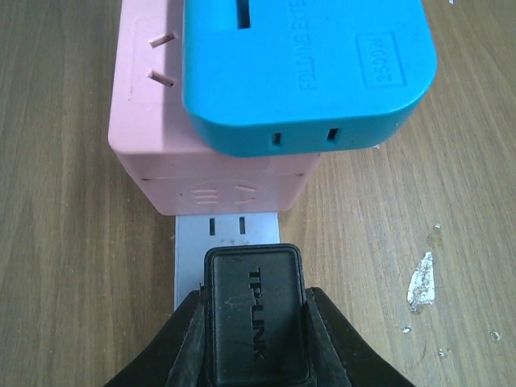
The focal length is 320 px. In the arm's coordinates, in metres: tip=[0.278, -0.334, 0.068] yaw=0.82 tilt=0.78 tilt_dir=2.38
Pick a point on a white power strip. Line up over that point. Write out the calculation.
White power strip: at (199, 233)
Going straight down, the gripper lands at: (259, 310)
Gap right in the image ≈ -0.024 m
Gap up in the image ≈ 0.030 m
Image right, in the arm's axes = (cos(yaw), sin(yaw)) = (cos(0.82), sin(0.82)) = (0.682, 0.731)
Image up, in the arm's axes = (-sin(yaw), cos(yaw)) = (-0.731, 0.682)
Move = gap right × image right + gap up × image up = -0.024 × (0.682, 0.731) + 0.030 × (-0.731, 0.682) = (-0.038, 0.003) m
Goal = tip + move = (0.278, -0.334) + (-0.038, 0.003) = (0.240, -0.331) m
Length of the move = √((-0.038)² + 0.003²) = 0.038 m
Lined up to begin with (within 0.02 m)? 0.038 ≥ 0.02, so no
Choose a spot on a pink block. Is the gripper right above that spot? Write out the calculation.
Pink block: at (187, 179)
Going straight down, the gripper lands at: (259, 310)
Gap right in the image ≈ -0.021 m
Gap up in the image ≈ 0.038 m
Image right, in the arm's axes = (cos(yaw), sin(yaw)) = (cos(0.82), sin(0.82)) = (0.682, 0.731)
Image up, in the arm's axes = (-sin(yaw), cos(yaw)) = (-0.731, 0.682)
Move = gap right × image right + gap up × image up = -0.021 × (0.682, 0.731) + 0.038 × (-0.731, 0.682) = (-0.042, 0.011) m
Goal = tip + move = (0.278, -0.334) + (-0.042, 0.011) = (0.236, -0.323) m
Length of the move = √((-0.042)² + 0.011²) = 0.043 m
Lined up (within 0.02 m)? 0.043 ≥ 0.02, so no
